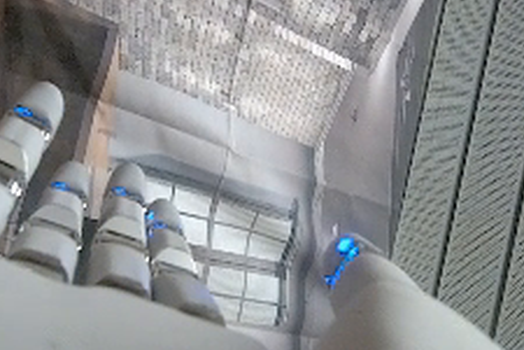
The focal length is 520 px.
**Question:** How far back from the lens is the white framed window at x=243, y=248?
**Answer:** 69.5cm

